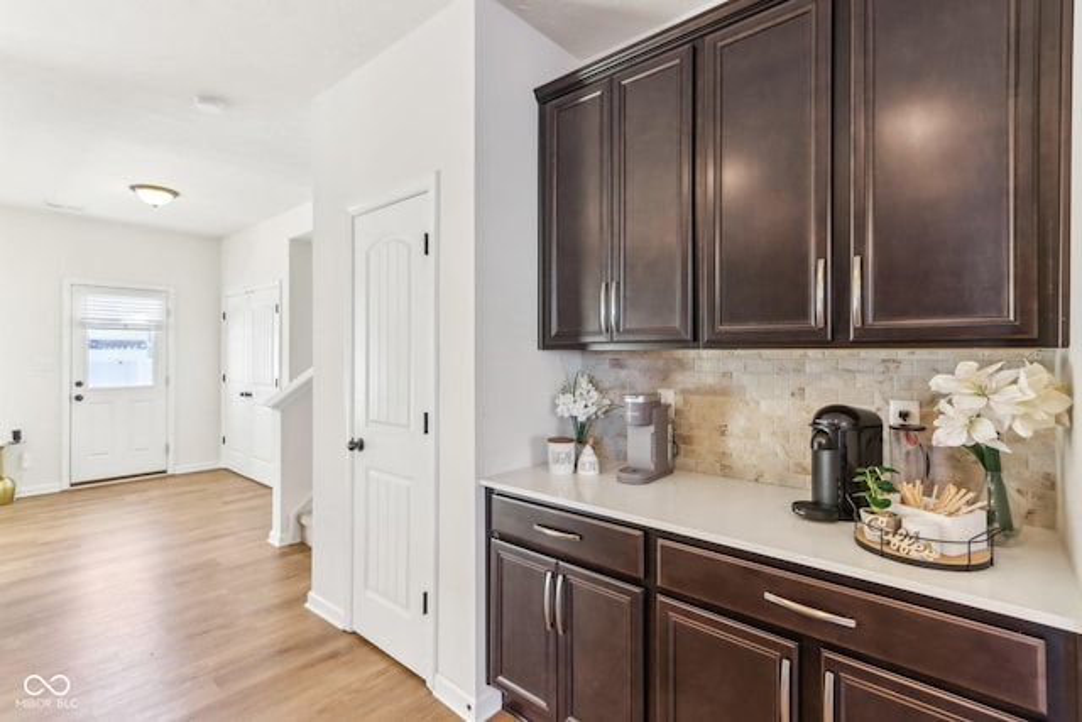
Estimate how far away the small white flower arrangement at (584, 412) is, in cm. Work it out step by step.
Edges: (557, 416), (595, 379)
Actual size ≈ 22.3 cm
Size in the image = sqrt((595 - 557)^2 + (416 - 379)^2) = 53 px
Focal length ≈ 540 px
Distance from the camera = focal length * actual size / size in the image = 540 * 22.3 / 53 = 227.2 cm
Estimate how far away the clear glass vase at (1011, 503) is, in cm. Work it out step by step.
Edges: (1003, 471), (1014, 545)
Actual size ≈ 19.6 cm
Size in the image = sqrt((1014 - 1003)^2 + (545 - 471)^2) = 75 px
Distance from the camera = focal length * actual size / size in the image = 540 * 19.6 / 75 = 141.1 cm
